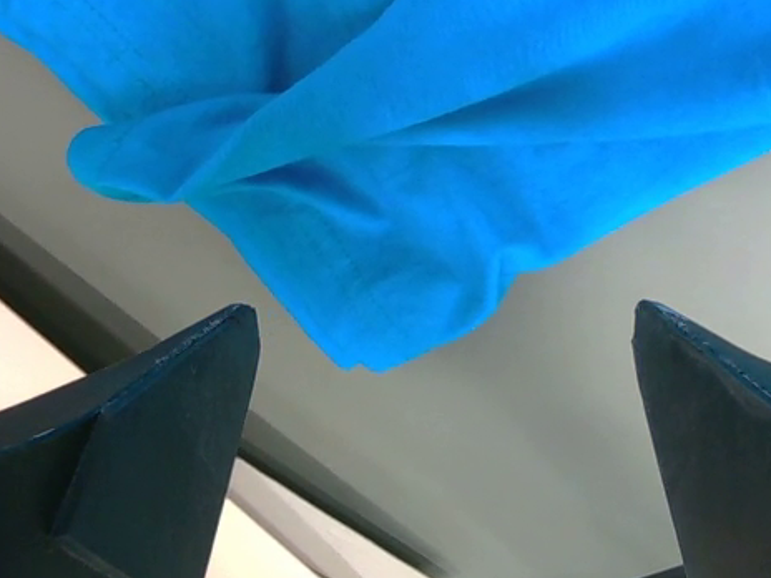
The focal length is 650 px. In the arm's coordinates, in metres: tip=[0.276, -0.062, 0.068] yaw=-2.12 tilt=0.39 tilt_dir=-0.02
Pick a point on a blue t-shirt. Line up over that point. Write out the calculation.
Blue t-shirt: at (447, 52)
Spot straight below the gripper: (475, 227)
Offset right in the picture ≈ -0.005 m
Offset up in the picture ≈ 0.053 m
Picture right, in the arm's axes = (cos(yaw), sin(yaw)) = (cos(-2.12), sin(-2.12)) = (-0.522, -0.853)
Picture up, in the arm's axes = (-sin(yaw), cos(yaw)) = (0.853, -0.522)
Move = offset right × picture right + offset up × picture up = -0.005 × (-0.522, -0.853) + 0.053 × (0.853, -0.522) = (0.048, -0.023) m
Goal = tip + move = (0.276, -0.062) + (0.048, -0.023) = (0.324, -0.085) m
Distance to move = √(0.048² + (-0.023)²) = 0.053 m
Lined up before the move (within 0.02 m)? 0.053 ≥ 0.02, so no
